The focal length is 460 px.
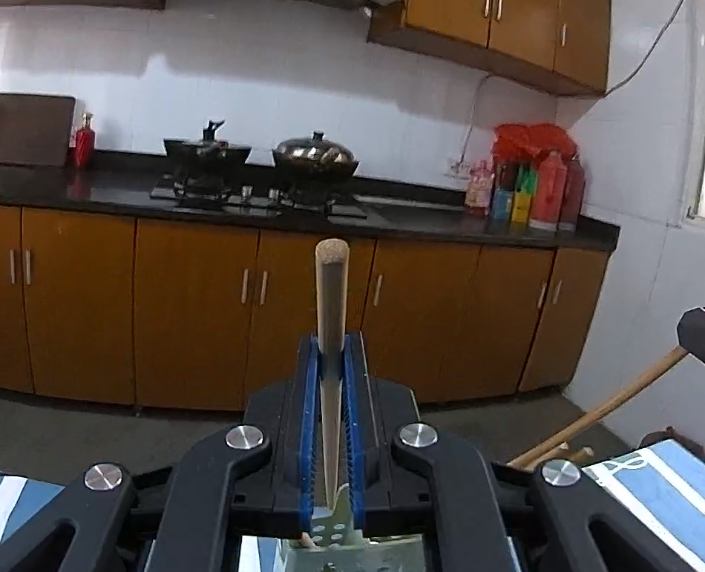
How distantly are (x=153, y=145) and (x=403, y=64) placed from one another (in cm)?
114.5

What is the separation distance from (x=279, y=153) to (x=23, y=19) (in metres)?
1.297

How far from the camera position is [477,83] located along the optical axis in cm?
200.9

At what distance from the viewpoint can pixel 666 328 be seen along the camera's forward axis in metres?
1.578

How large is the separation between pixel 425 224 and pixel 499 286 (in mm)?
381

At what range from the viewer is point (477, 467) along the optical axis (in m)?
0.073

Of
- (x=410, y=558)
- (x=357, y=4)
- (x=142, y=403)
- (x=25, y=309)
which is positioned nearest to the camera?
(x=410, y=558)

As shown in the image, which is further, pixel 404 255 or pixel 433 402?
pixel 433 402

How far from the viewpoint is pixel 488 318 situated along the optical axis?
1.746 m

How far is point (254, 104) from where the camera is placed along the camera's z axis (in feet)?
5.713

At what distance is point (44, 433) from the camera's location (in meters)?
1.202

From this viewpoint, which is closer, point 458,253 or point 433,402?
point 458,253

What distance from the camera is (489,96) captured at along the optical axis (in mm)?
2052

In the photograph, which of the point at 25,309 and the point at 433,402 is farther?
the point at 433,402

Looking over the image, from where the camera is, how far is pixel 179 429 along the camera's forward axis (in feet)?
4.773

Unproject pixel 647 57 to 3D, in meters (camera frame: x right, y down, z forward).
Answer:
(1.362, -0.977, 1.566)

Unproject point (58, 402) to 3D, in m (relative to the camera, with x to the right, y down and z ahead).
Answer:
(-1.042, 0.454, 1.372)

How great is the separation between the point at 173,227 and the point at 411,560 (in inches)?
46.63

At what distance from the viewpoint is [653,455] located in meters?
0.637

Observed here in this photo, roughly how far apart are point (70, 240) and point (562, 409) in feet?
7.005

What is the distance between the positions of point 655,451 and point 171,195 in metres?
1.463

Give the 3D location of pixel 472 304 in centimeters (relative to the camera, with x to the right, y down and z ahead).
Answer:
(45.2, 7.6, 169.6)

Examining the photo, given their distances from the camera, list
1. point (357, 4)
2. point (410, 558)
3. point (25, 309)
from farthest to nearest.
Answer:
point (357, 4) > point (25, 309) > point (410, 558)
